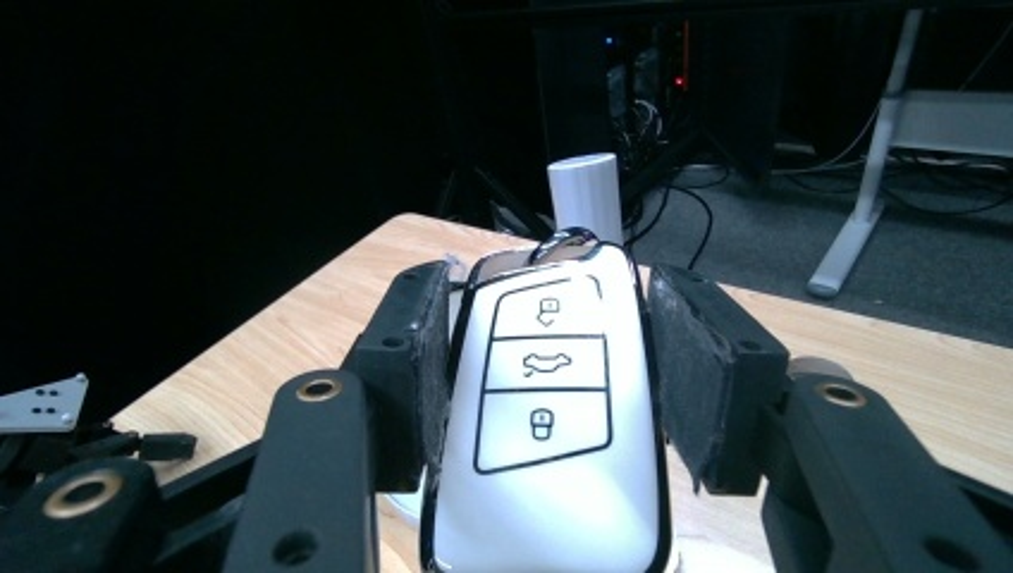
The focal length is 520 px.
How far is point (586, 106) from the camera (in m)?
1.478
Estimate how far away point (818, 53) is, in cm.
177.2
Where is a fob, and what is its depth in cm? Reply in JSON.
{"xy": [545, 495], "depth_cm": 8.2}
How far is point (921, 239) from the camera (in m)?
1.455
